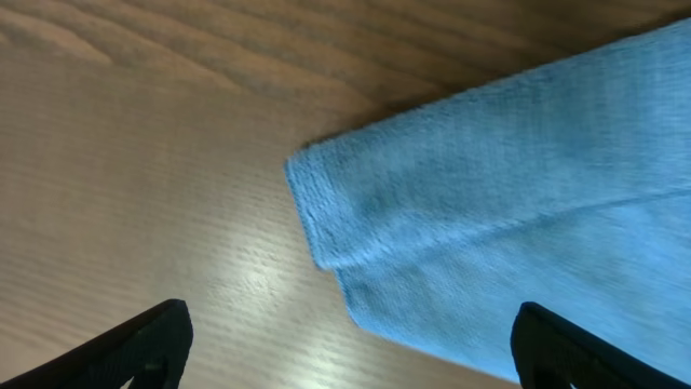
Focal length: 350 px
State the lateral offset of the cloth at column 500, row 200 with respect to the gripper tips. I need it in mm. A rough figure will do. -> 77 mm right
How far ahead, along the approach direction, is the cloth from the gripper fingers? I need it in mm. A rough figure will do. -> 87 mm
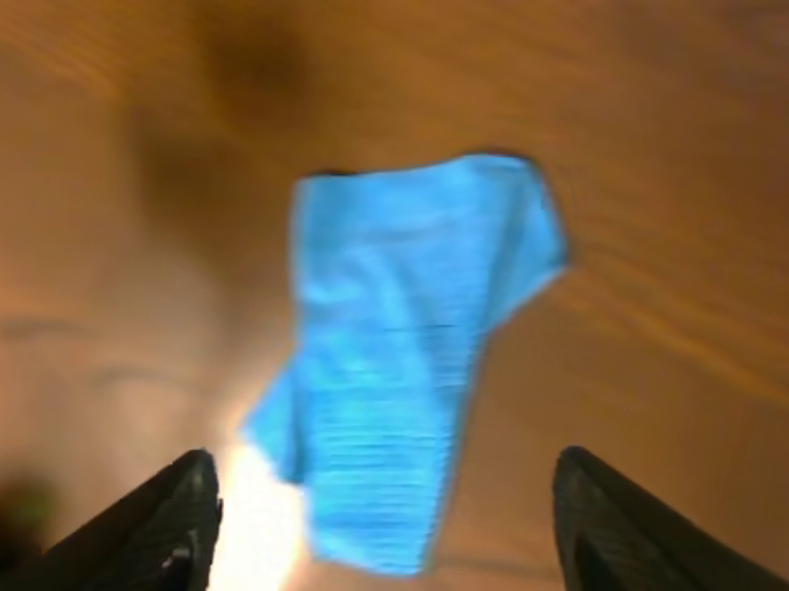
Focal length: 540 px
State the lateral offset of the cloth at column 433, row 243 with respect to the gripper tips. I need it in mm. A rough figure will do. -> 40 mm right
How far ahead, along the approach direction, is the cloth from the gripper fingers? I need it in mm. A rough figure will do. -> 316 mm
